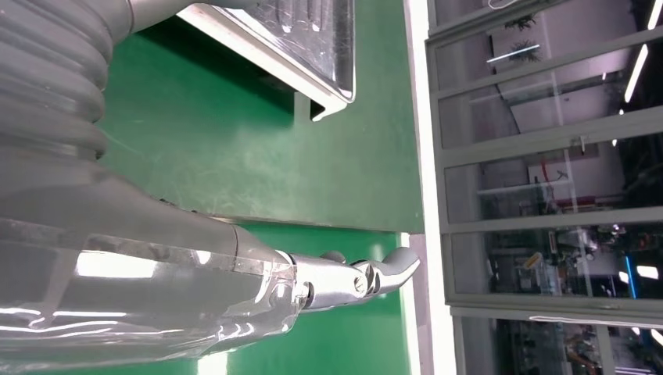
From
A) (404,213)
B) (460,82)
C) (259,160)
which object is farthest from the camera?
(460,82)

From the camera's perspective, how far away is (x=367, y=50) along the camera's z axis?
0.60 m

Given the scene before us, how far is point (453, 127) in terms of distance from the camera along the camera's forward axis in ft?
9.10

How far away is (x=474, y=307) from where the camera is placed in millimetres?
2391

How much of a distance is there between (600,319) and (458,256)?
90.6cm

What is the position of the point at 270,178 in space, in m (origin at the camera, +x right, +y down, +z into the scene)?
(-0.067, -0.014, 0.373)

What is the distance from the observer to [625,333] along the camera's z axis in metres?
1.93

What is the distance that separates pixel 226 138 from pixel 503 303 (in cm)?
250.5

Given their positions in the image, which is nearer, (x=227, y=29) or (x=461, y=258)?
(x=227, y=29)

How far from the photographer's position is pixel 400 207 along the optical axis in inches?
24.48

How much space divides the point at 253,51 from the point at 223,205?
0.461 feet

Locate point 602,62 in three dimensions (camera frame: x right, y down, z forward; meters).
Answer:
(1.854, -0.874, 2.271)

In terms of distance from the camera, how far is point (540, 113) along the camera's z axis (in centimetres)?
244.8

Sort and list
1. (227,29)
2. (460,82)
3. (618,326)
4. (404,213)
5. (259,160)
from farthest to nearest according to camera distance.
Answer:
(460,82) → (618,326) → (404,213) → (259,160) → (227,29)

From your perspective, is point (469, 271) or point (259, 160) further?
point (469, 271)

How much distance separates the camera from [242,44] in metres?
0.26

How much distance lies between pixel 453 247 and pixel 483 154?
0.75 metres

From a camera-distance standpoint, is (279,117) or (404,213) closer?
(279,117)

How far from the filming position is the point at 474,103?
2.72 meters

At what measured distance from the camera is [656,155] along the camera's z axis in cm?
201.6

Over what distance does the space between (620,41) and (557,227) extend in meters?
1.30

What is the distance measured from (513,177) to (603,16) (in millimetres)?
1237

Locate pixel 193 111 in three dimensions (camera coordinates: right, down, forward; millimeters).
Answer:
(-125, -73, 306)
